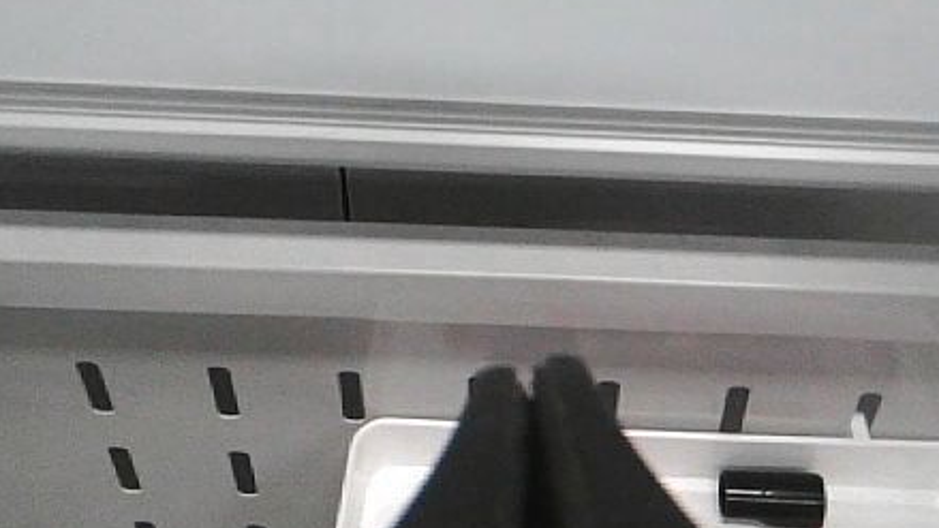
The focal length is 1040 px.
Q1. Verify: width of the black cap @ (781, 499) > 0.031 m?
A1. No

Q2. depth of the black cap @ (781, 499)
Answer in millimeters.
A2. Approx. 322 mm

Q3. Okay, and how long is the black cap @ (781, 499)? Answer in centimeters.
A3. Approx. 3.2 cm

